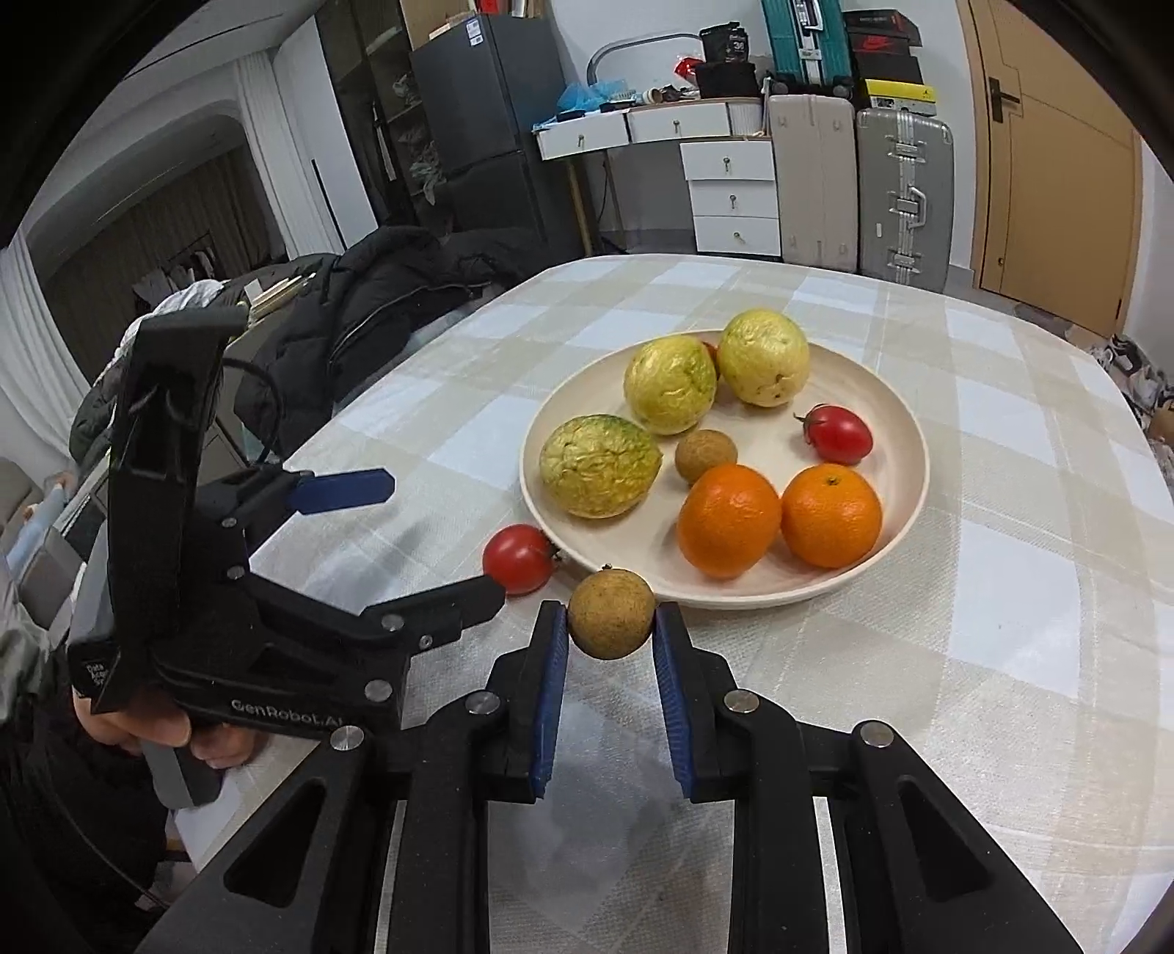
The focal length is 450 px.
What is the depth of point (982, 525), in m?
0.174
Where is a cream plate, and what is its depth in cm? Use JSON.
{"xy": [637, 541], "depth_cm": 20.9}
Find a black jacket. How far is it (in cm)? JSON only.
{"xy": [356, 316], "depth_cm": 63.2}
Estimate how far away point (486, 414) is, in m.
0.319
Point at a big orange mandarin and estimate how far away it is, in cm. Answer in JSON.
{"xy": [727, 525], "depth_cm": 16.2}
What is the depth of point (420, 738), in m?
0.065
